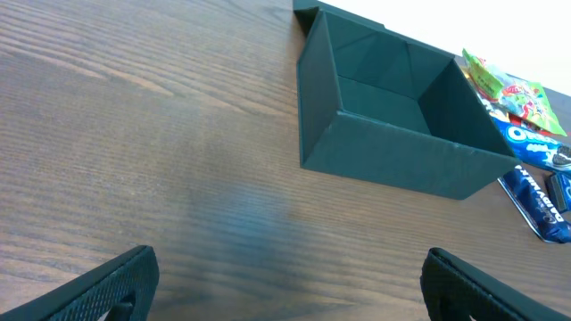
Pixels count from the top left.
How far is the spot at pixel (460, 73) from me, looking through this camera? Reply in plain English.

Its depth is about 14.4 inches.

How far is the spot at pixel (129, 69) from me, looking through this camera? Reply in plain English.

Its depth is about 11.4 inches.

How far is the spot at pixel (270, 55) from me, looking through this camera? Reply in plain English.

Its depth is about 15.4 inches.

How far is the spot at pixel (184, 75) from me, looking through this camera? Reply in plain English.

Its depth is about 12.3 inches.

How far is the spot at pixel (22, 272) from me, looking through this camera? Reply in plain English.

Its depth is about 6.6 inches.

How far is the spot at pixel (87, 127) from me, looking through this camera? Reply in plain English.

Its depth is about 9.3 inches.

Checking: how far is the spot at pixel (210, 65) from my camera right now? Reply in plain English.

Approximately 13.2 inches.

